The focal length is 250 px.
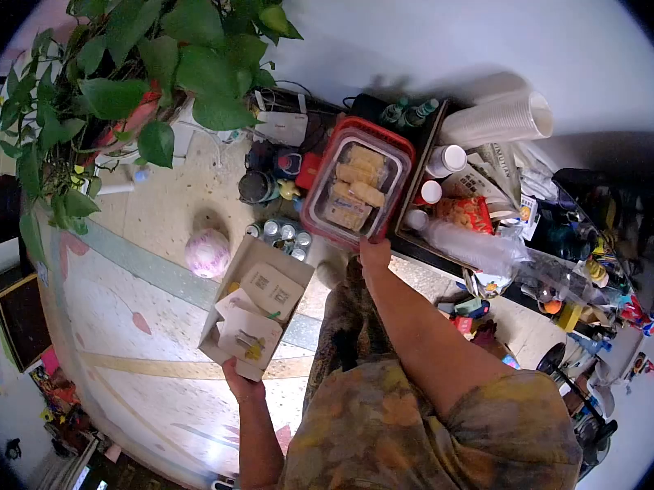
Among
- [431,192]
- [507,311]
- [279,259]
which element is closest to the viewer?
[279,259]

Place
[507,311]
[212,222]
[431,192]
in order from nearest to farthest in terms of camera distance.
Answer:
1. [431,192]
2. [212,222]
3. [507,311]

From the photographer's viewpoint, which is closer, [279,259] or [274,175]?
[279,259]

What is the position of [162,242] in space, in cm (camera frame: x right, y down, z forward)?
(-85.5, -2.1, 110.4)

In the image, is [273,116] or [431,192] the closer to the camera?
[431,192]

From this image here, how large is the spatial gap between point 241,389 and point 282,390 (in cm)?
114.8

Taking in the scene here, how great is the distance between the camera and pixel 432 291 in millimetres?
1123

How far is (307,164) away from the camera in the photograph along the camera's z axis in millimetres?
869

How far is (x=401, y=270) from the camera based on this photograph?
111.9 centimetres

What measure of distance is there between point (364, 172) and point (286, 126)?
2.015ft

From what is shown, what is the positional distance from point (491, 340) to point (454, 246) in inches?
42.69

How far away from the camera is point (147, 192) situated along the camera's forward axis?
1.063 m

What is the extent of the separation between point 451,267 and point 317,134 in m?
0.700

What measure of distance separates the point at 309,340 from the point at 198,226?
79.6 cm

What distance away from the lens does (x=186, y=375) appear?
4.526 feet

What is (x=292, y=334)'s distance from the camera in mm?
1207

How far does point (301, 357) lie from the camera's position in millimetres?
1276

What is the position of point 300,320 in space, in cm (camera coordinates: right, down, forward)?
(-13.2, 37.5, 120.5)

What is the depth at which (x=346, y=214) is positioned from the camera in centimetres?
54.2

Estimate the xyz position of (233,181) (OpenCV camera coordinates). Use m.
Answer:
(-0.419, -0.290, 1.052)

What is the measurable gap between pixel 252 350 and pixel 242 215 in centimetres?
76.5

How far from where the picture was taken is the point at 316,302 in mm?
1181

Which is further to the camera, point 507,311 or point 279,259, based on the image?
point 507,311
